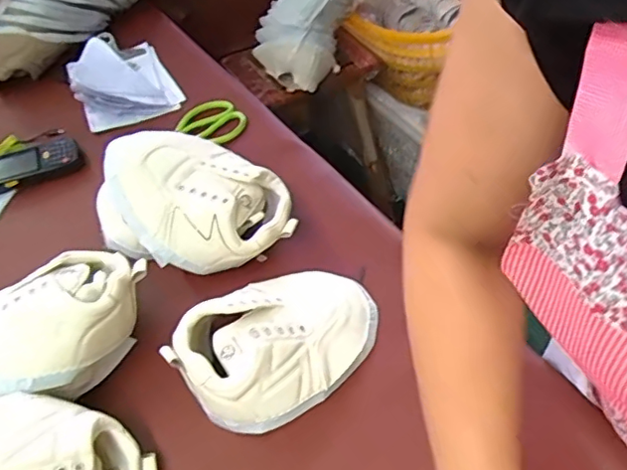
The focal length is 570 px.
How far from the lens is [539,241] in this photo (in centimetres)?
27.4

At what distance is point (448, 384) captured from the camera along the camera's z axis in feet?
1.29

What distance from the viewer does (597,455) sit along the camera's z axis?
499mm

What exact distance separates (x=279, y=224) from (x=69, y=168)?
1.275 ft

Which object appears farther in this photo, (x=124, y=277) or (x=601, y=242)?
(x=124, y=277)

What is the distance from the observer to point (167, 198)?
2.160 feet

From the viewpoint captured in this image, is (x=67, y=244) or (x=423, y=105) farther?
(x=423, y=105)

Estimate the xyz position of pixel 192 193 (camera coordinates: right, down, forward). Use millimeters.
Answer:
(-139, -48, 658)

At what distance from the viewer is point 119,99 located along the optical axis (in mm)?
932

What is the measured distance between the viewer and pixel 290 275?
671 mm

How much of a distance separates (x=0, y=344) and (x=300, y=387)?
28.5 centimetres

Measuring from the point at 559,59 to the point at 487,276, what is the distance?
191 mm

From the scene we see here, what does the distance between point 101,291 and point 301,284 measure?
213 mm

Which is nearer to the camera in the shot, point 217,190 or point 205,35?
point 217,190

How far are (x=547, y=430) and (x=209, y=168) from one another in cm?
45.2

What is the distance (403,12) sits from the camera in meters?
1.49

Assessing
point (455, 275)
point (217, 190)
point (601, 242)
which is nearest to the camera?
point (601, 242)

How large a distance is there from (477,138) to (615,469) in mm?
351

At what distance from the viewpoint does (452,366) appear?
1.290 feet

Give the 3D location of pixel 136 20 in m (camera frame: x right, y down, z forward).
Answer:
(-0.349, -0.423, 1.131)

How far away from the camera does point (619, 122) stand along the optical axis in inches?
8.40

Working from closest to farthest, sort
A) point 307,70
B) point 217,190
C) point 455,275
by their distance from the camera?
point 455,275 → point 217,190 → point 307,70

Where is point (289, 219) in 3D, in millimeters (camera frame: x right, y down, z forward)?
(-27, -18, 665)
